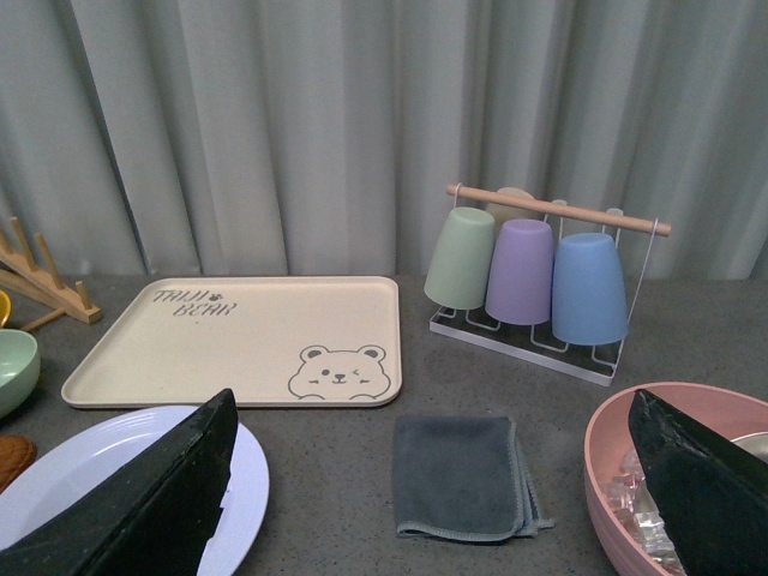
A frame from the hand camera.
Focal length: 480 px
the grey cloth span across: 4.9 inches
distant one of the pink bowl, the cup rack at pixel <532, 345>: The cup rack
